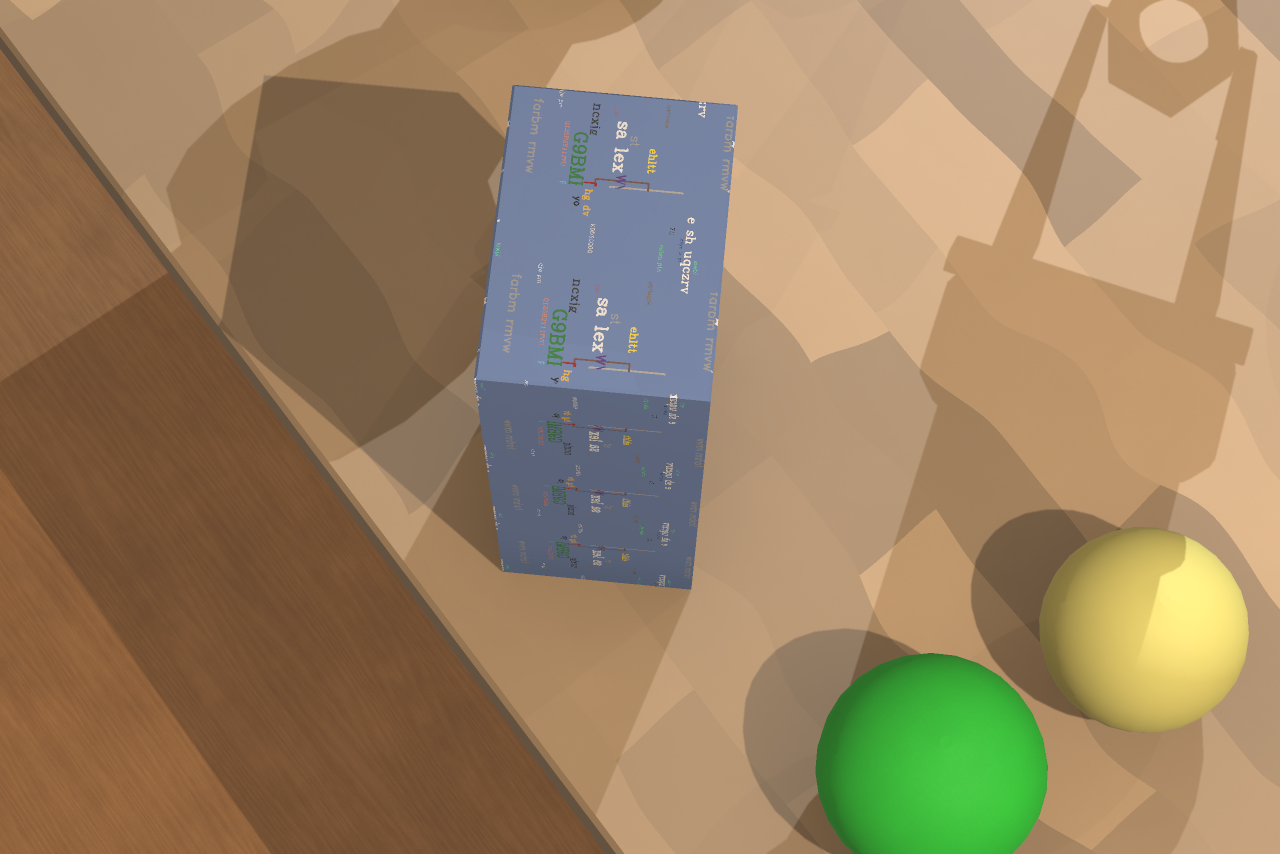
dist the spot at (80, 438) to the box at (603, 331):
35.6 inches
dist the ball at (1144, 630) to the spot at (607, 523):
6.7 inches
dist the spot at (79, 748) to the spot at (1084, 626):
32.7 inches
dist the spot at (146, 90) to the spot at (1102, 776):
16.6 inches
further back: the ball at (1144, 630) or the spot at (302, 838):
the spot at (302, 838)
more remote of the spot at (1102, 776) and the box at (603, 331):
the spot at (1102, 776)
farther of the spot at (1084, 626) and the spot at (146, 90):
the spot at (146, 90)
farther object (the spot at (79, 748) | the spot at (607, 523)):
the spot at (79, 748)
